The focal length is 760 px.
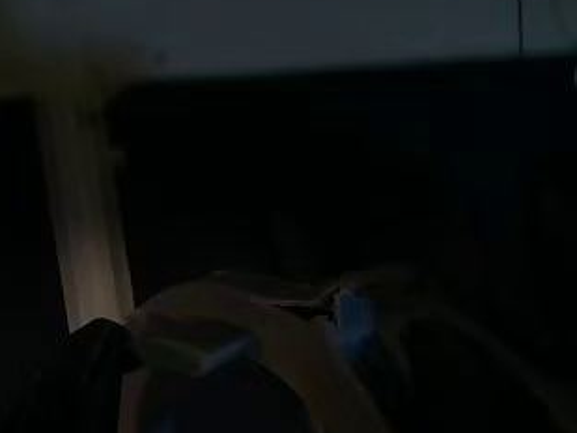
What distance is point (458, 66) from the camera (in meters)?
0.654

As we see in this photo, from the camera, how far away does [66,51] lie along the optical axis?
608 millimetres

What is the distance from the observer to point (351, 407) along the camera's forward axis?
9.1 centimetres

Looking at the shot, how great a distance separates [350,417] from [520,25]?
2.044 ft

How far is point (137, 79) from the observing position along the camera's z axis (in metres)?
0.617

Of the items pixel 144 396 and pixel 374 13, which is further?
pixel 374 13

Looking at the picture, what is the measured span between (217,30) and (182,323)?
54.3 cm

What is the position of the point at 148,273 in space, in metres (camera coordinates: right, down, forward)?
(-0.119, 0.048, 0.632)

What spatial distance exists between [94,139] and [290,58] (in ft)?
0.574

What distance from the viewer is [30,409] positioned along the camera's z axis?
8.3cm

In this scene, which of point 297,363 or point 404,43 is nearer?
point 297,363

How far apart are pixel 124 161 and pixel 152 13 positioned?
0.402 feet

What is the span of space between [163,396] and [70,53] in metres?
0.548

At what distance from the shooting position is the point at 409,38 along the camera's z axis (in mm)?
646

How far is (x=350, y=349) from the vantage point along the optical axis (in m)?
0.095

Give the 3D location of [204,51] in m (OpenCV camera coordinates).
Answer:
(-0.070, -0.135, 0.623)

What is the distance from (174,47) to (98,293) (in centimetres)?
21.6

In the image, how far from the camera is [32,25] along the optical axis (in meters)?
0.604

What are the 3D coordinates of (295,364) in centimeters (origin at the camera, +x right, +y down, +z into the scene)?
(0.1, 1.9, 9.8)

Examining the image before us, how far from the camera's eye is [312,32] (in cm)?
63.4

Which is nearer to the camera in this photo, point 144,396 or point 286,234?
point 144,396
